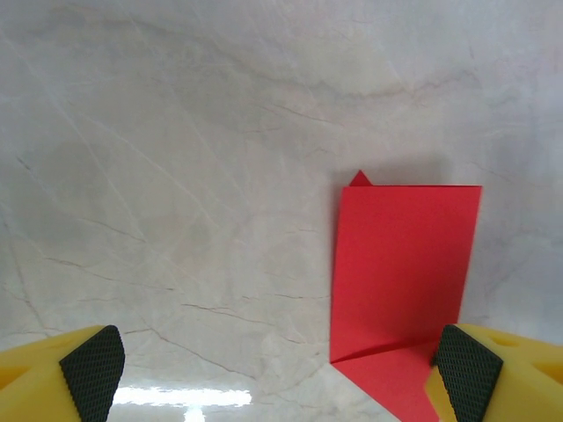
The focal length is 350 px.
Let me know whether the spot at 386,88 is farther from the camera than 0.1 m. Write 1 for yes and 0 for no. 1
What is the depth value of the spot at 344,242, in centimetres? It's roughly 18.5 cm from the lens.
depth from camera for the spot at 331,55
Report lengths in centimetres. 17.3 cm or so.
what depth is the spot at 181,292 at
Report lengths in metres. Around 0.145 m.
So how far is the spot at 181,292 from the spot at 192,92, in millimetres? They're about 82 mm apart.
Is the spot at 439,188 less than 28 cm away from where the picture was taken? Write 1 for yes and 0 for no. 1
